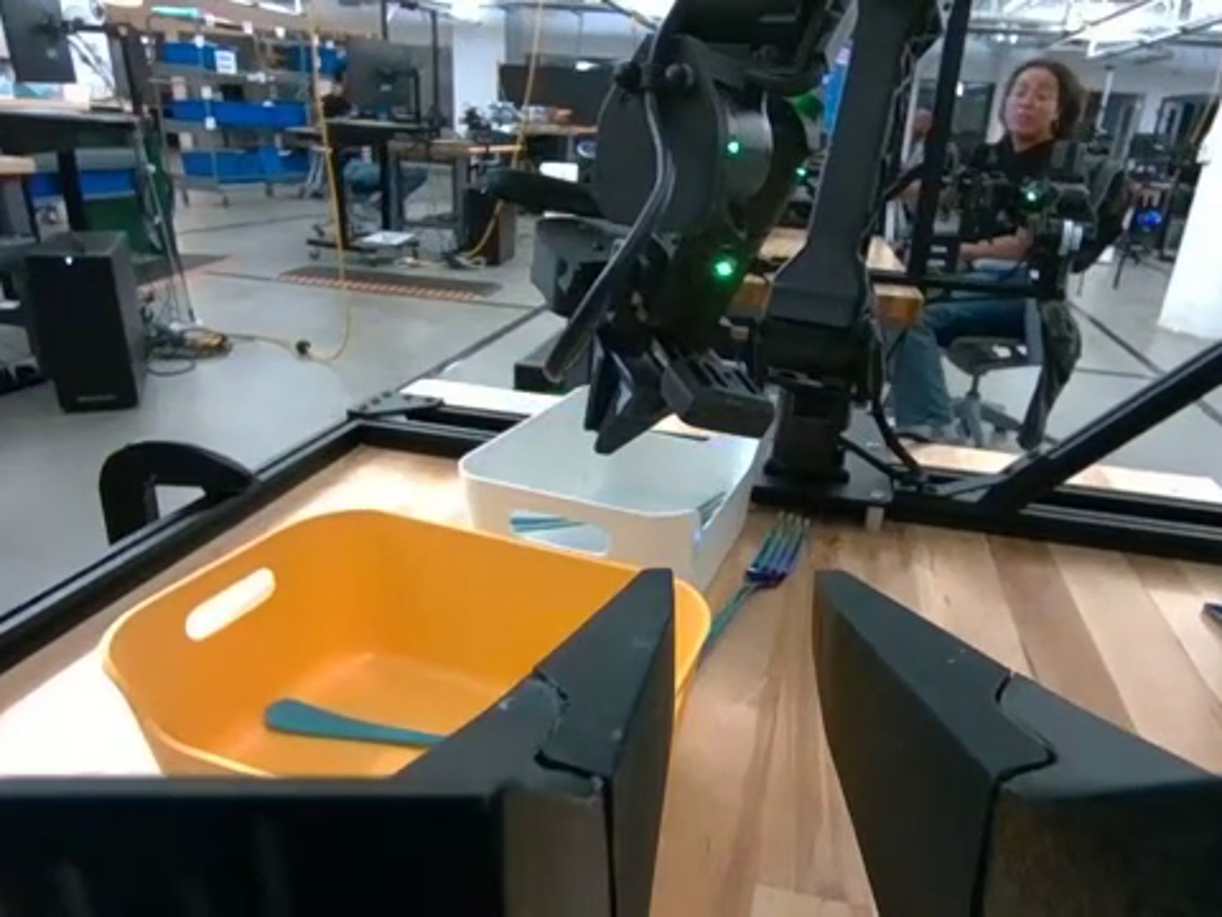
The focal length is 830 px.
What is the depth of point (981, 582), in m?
0.539
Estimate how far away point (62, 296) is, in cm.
297.3
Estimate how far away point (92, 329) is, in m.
3.032
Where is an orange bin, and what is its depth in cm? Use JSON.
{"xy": [380, 615], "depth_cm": 40.7}
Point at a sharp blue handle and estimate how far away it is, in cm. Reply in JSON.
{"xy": [296, 717], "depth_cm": 36.7}
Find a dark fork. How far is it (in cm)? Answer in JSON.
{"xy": [787, 536], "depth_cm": 57.5}
